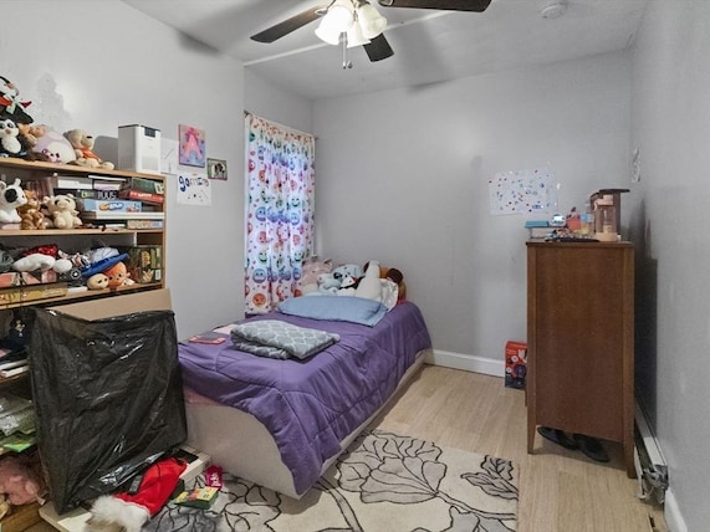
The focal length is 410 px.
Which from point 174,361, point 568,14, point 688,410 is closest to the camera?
point 688,410

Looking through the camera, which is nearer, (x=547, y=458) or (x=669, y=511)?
(x=669, y=511)

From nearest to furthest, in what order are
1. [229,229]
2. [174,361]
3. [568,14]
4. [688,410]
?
[688,410]
[174,361]
[568,14]
[229,229]

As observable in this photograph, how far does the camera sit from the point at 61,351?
165cm

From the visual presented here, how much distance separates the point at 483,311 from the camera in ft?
11.1

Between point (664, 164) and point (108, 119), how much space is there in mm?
2870

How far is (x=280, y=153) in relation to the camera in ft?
11.7

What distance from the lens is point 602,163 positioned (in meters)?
2.96

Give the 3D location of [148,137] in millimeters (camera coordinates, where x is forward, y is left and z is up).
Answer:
(2180, 1124, 700)

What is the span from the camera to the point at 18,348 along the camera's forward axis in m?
1.74

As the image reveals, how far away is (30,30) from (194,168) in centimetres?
108

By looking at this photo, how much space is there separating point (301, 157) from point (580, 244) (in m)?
2.57

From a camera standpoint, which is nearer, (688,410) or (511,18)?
(688,410)

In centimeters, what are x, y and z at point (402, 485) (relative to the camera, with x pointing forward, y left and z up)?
(196, -23, -106)

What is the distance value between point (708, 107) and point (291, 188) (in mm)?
2936

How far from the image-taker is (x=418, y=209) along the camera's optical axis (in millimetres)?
3610

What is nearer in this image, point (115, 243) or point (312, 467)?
point (312, 467)

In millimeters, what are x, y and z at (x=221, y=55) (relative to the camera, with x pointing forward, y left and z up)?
(2933, 972, 1536)

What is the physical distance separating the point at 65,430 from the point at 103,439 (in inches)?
6.5

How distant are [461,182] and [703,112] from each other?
6.68 feet

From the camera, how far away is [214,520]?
1692mm

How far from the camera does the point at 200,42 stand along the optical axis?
275cm

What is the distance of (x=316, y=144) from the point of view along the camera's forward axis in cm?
405
